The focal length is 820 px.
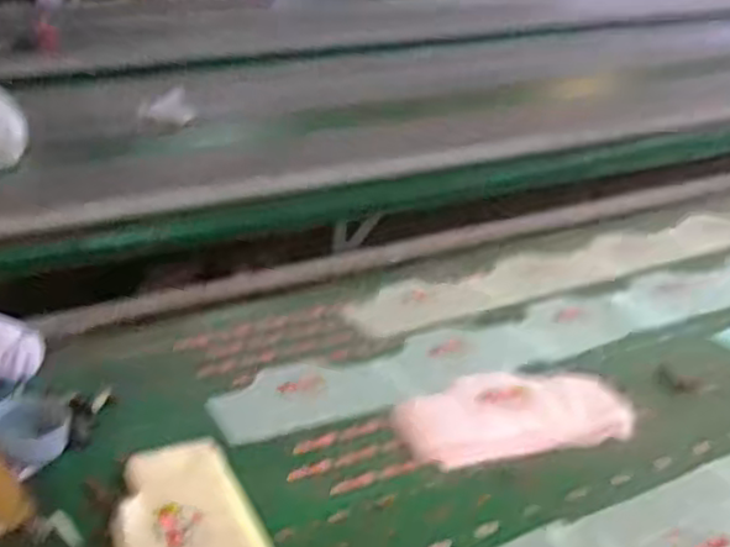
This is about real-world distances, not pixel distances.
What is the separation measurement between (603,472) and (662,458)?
0.103 meters

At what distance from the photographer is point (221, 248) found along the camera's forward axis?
7.809 feet

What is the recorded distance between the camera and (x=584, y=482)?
1134mm

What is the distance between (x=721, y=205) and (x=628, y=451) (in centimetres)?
130.8

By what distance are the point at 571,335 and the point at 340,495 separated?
2.180 ft

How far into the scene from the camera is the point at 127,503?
3.189ft

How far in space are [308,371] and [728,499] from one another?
2.112 ft

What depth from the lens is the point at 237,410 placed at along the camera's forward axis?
1249 mm

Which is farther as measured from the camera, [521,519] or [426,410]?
[426,410]

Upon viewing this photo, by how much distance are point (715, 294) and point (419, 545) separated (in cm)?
106.9

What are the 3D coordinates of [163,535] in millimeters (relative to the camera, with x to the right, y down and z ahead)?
(-237, 308, 910)

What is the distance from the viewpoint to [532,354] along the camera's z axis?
4.966 feet

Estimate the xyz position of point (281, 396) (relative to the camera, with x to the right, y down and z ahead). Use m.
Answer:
(-0.140, 0.204, 1.315)

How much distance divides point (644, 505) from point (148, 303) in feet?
3.152

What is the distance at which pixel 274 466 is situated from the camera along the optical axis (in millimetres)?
1117

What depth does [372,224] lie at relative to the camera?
2.585 metres

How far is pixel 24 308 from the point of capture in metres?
1.846

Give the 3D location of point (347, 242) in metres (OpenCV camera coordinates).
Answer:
(-0.066, -0.080, 2.540)

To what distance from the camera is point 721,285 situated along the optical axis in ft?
6.077
